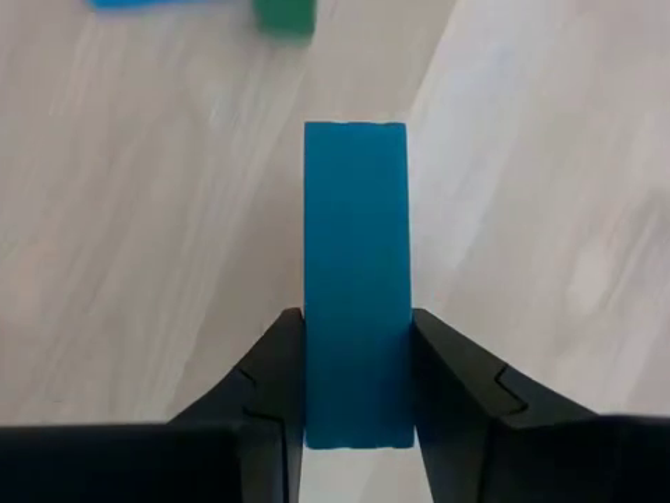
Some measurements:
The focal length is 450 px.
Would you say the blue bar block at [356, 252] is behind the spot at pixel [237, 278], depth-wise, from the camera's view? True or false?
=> false
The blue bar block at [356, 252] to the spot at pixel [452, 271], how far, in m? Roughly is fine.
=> roughly 0.11 m
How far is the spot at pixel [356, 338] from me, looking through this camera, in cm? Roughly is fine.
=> roughly 10 cm
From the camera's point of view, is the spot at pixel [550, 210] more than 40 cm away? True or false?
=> false
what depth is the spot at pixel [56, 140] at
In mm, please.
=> roughly 184 mm
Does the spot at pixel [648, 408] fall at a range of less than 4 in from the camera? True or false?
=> false
